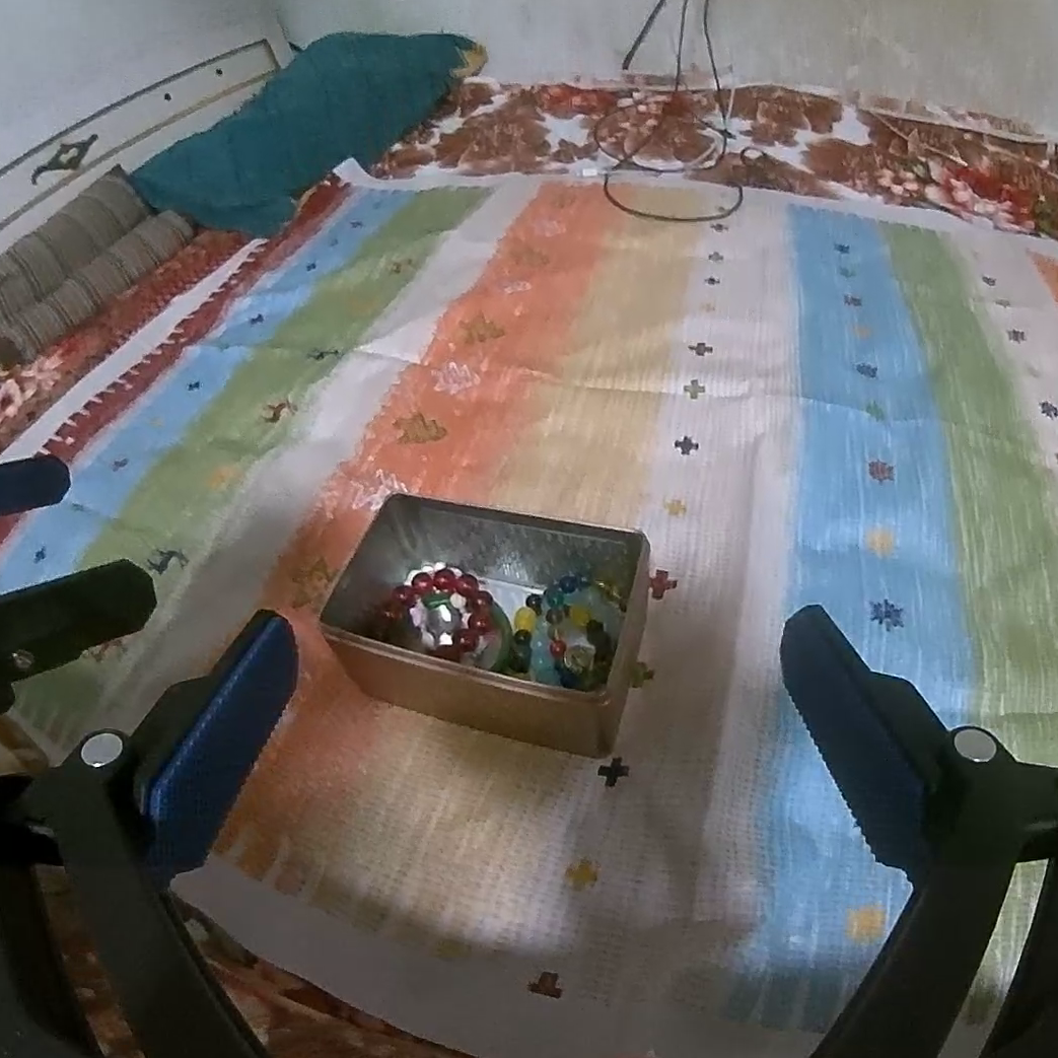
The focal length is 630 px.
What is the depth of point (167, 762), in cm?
6.5
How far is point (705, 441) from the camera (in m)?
0.424
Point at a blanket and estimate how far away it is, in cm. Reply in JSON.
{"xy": [316, 123], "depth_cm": 84.6}
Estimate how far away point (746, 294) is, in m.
0.554
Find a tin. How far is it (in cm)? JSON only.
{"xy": [490, 690], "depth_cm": 25.1}
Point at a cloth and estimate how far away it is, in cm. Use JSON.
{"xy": [854, 417], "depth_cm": 42.1}
